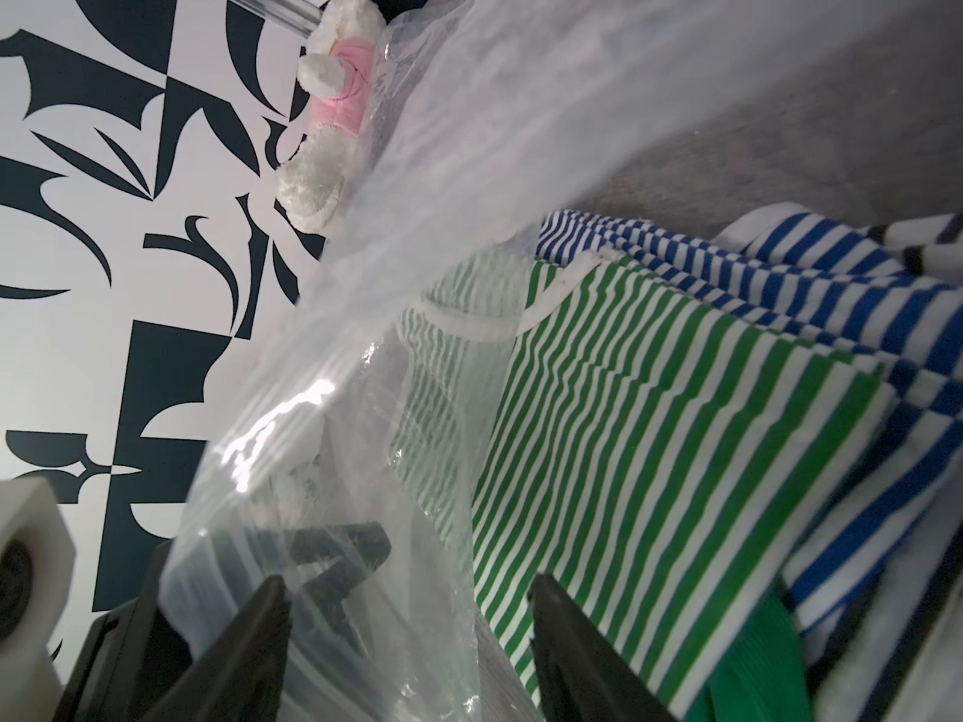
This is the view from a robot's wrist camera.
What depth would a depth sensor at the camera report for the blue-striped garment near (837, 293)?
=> 12.1 cm.
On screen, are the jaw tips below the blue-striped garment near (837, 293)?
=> Yes.
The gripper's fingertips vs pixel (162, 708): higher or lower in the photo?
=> Higher.
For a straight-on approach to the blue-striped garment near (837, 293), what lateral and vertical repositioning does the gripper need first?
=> 12.2 cm right; 5.1 cm up.
